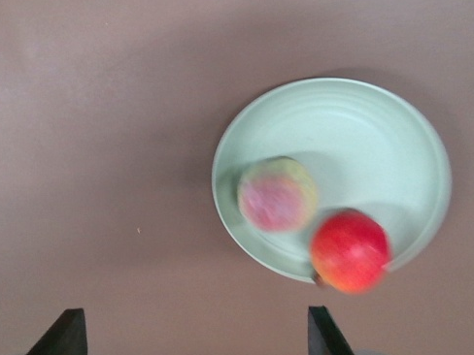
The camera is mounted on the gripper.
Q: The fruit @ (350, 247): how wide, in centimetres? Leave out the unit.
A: 7.4
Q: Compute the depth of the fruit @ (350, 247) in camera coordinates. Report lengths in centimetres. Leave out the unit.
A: 35.2
